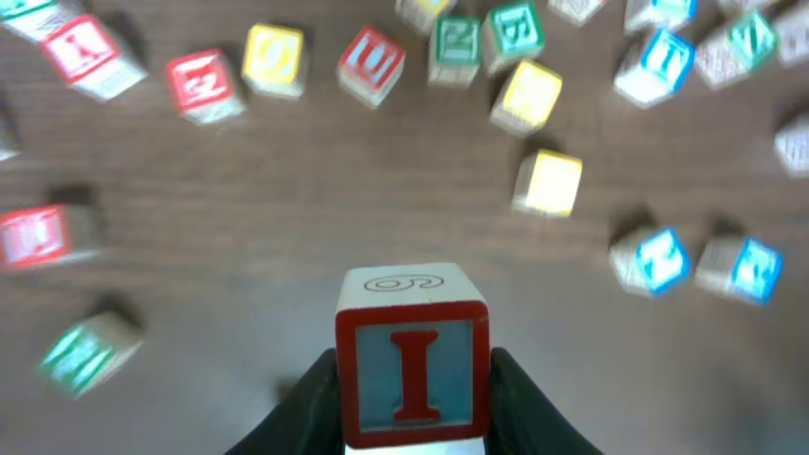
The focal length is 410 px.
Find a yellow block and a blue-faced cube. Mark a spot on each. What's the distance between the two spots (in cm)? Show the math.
Yellow block: at (273, 51), depth: about 23.7 cm
Blue-faced cube: at (655, 68), depth: about 25.7 cm
Gap across the image: about 23.4 cm
Depth gap = 25.7 - 23.7 = 2.0 cm
Distance = sqrt(gap across the image^2 + depth gap^2) = sqrt(23.4^2 + 2.0^2) = 23.5 cm
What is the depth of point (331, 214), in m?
0.271
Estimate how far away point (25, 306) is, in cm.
25.5
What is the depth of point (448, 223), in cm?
27.7
